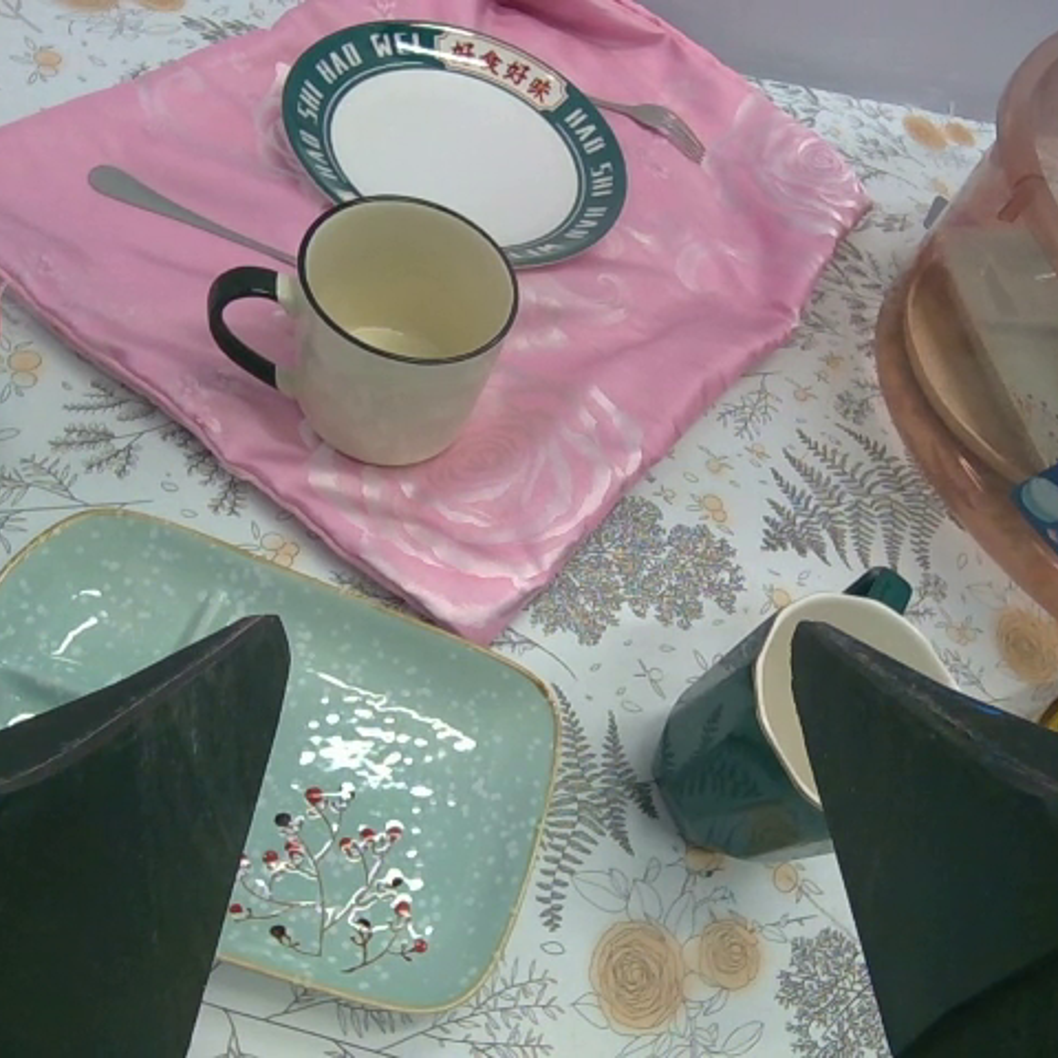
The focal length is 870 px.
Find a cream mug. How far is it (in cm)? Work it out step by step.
Position in the image: (397, 298)
Endpoints: (298, 401), (459, 217)
Span in the image = sqrt((459 - 298)^2 + (401 - 217)^2) = 244 px
Actual span ≈ 10.6 cm
Depth = focal length * actual span / span in the image = 870 * 10.6 / 244 = 37.8 cm
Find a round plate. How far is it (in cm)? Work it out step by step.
Position in the image: (426, 111)
Endpoints: (289, 73), (624, 196)
Span in the image = sqrt((624 - 289)^2 + (196 - 73)^2) = 357 px
Actual span ≈ 20.0 cm
Depth = focal length * actual span / span in the image = 870 * 20.0 / 357 = 48.7 cm
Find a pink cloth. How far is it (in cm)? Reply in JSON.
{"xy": [638, 329], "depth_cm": 48.1}
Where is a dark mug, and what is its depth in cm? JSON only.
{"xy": [735, 783], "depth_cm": 29.3}
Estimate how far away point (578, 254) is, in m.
0.48
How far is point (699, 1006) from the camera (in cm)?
33.5
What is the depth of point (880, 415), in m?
0.52
